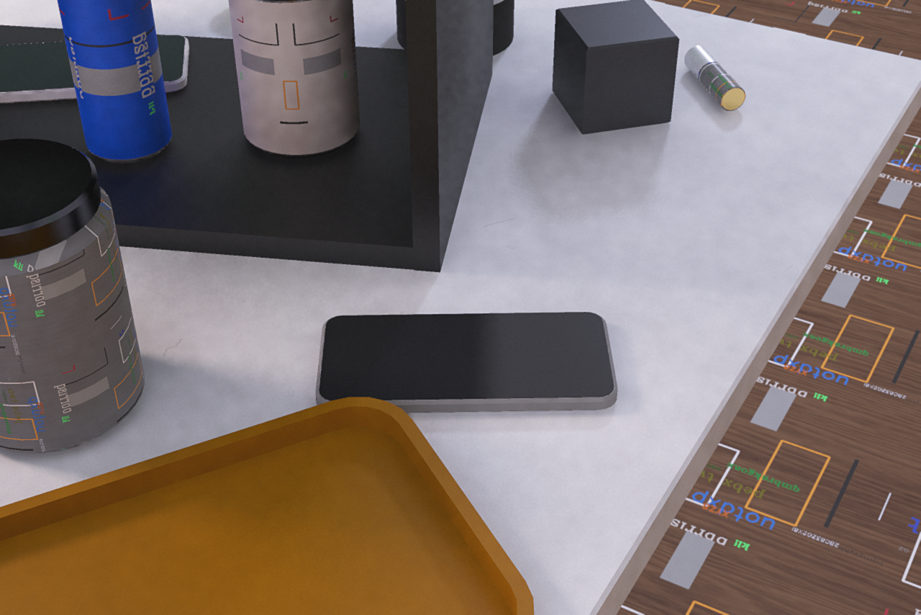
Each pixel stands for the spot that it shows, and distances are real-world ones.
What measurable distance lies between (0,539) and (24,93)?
391 mm

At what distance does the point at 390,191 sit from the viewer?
30.95 inches

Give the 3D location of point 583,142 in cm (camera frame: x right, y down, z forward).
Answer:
(8.1, -10.9, 86.3)

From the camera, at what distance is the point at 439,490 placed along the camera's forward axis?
0.593 metres

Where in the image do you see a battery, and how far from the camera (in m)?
[714,78], 0.899 m

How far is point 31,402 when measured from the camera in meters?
0.603

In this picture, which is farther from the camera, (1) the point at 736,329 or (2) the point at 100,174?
(2) the point at 100,174

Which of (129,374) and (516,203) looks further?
(516,203)

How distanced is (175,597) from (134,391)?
0.418ft

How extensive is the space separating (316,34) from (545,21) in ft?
0.951

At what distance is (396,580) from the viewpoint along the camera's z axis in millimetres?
562

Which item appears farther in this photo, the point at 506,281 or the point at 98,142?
the point at 98,142

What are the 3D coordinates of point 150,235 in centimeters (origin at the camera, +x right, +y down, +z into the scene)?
(-17.9, -4.1, 76.0)

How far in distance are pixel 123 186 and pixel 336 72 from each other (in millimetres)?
146

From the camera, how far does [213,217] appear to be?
0.765 m

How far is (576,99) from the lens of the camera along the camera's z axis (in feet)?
2.845

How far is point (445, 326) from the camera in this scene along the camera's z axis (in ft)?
2.275

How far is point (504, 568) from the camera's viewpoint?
549 millimetres
